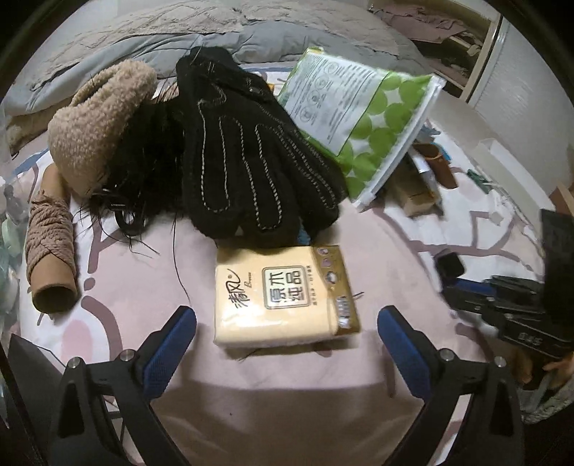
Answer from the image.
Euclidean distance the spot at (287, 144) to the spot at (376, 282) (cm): 12.0
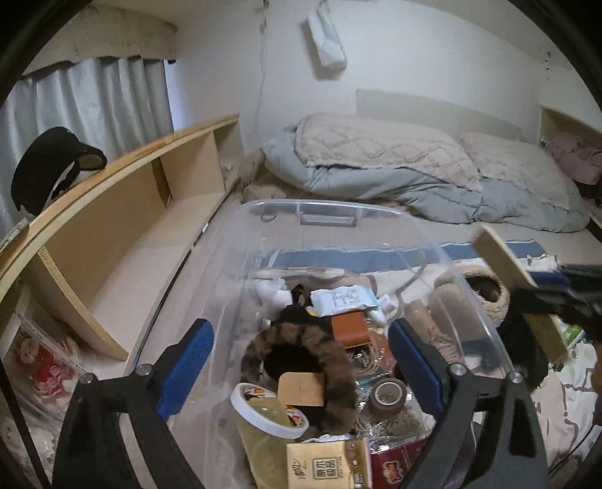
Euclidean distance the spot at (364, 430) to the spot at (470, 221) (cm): 77.4
